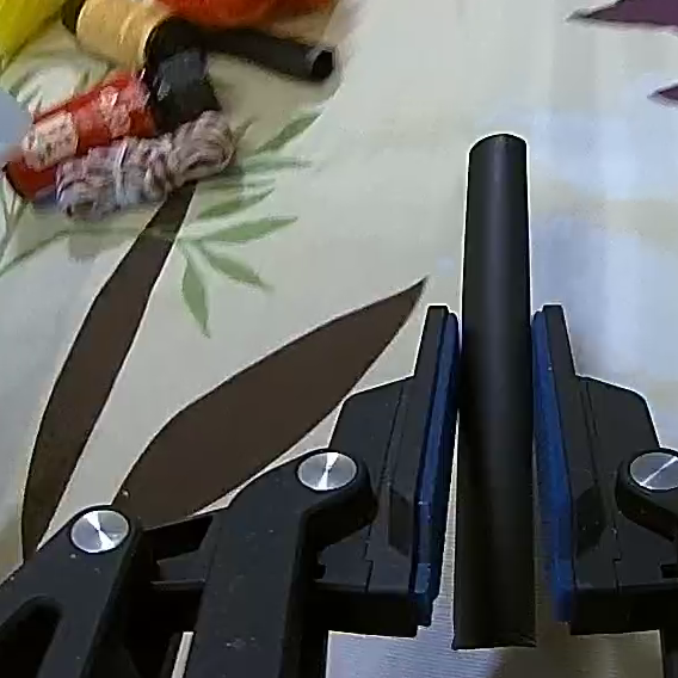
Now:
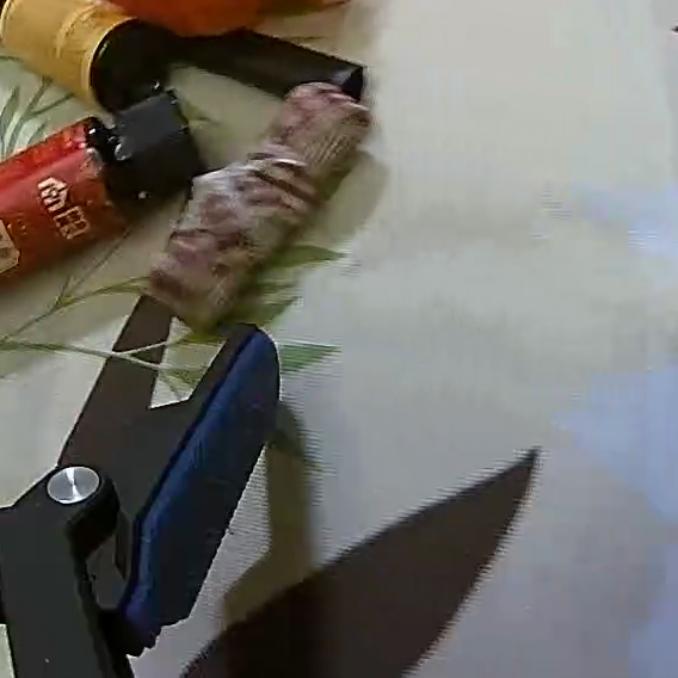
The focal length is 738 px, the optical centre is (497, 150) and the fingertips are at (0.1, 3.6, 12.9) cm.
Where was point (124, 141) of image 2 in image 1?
[163, 85]
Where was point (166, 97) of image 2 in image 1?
[195, 61]
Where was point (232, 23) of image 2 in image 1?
[246, 17]
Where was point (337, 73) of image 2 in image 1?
[311, 51]
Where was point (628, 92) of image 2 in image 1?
[526, 58]
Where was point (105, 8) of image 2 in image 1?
[156, 7]
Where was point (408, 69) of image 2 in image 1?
[370, 49]
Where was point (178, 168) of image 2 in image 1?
[200, 105]
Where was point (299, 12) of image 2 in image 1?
[298, 14]
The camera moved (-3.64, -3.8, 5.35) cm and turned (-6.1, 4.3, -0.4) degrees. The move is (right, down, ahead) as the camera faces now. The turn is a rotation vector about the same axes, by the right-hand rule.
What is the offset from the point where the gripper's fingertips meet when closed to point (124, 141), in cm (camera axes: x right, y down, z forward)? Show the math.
In image 1: (163, 85)
Lens distortion: significant, but it mostly cancels in the depth
With the camera's turn undone = (163, 85) rotated by (6.1, -4.3, 0.4) degrees = (89, -2)
Shift in y = -2 − 141 = -143 px
Pixels from centre = -2 − 150 = -152 px
Depth = (focal length × move down − pixels from centre × move ahead) / shift = (738 × (-3.8) − (-152) × 5.35) / (-143) = (-2804.4 − (-813.2)) / (-143) = -1991.2 / (-143) = 13.9 cm
Right of the camera ≈ -7.7 cm
Down from the camera ≈ -0.2 cm
From the fingertips = (right, down, depth) − fingertips = (-7.7, -0.2, 13.9) − (0.1, 3.6, 12.9) = (-7.8, -3.8, 1.0) cm
If I closed now, would that point be between the fingertips? no
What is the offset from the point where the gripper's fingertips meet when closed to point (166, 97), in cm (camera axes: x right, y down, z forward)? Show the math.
In image 1: (195, 61)
Lens distortion: significant, but it mostly cancels in the depth
With the camera's turn undone = (195, 61) rotated by (6.1, -4.3, 0.4) degrees = (122, -27)
Shift in y = -27 − 97 = -124 px
Pixels from centre = -27 − 150 = -177 px
Depth = (focal length × move down − pixels from centre × move ahead) / shift = (738 × (-3.8) − (-177) × 5.35) / (-124) = (-2804.4 − (-946.95)) / (-124) = -1857.45 / (-124) = 15.0 cm
Right of the camera ≈ -7.2 cm
Down from the camera ≈ -1.2 cm
From the fingertips = (right, down, depth) − fingertips = (-7.2, -1.2, 15.0) − (0.1, 3.6, 12.9) = (-7.3, -4.8, 2.1) cm
If I closed now, would that point be between the fingertips? no
